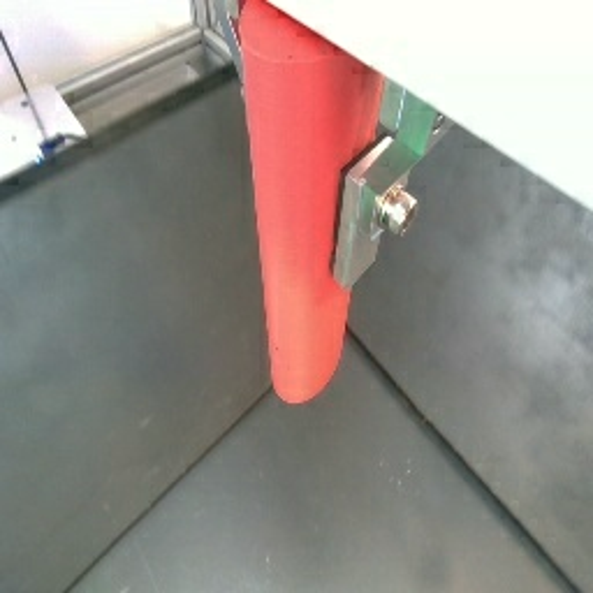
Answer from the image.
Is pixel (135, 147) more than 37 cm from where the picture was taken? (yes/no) no
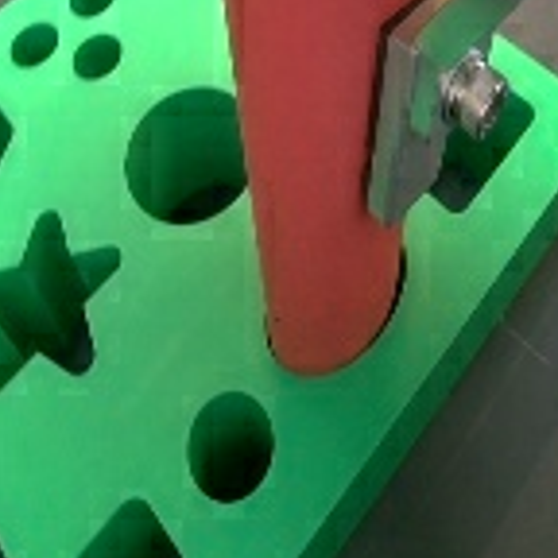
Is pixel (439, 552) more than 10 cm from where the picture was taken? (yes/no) yes
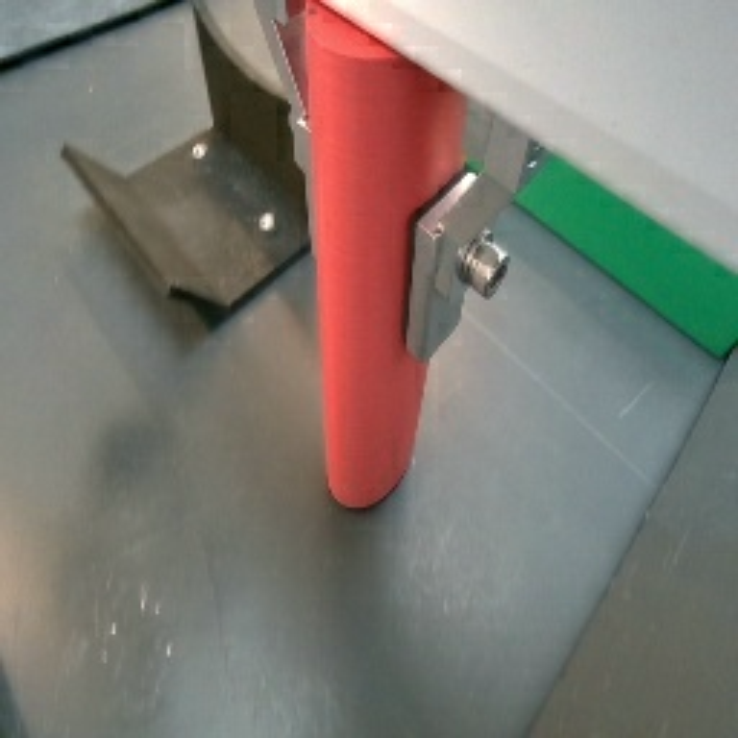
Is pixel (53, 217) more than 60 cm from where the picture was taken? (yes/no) no
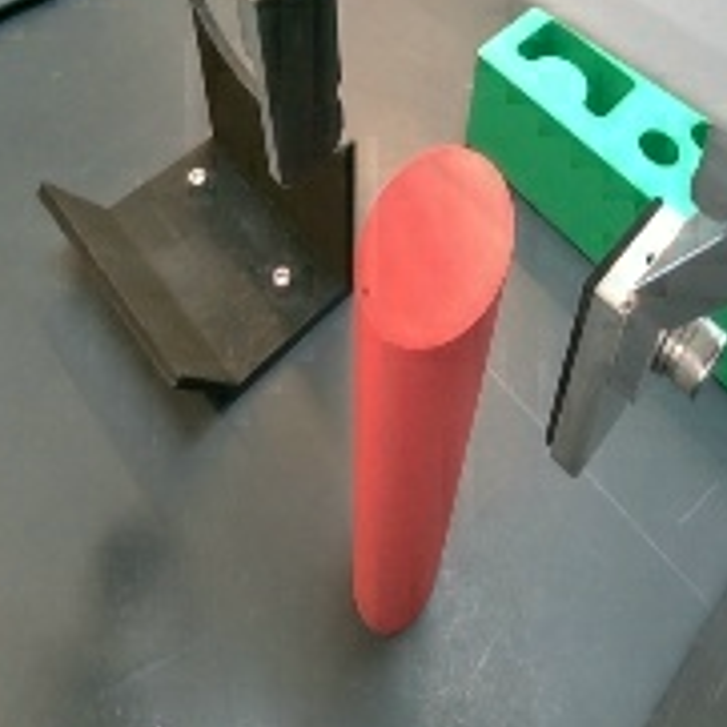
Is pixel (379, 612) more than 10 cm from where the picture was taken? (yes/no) yes
